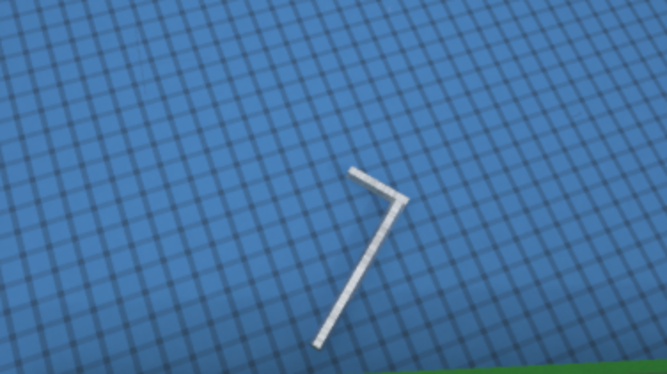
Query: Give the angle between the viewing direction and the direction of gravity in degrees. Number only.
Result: 22
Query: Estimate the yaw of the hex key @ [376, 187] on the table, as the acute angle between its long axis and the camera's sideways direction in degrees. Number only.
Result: 60
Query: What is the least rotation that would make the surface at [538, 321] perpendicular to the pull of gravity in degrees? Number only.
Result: 0
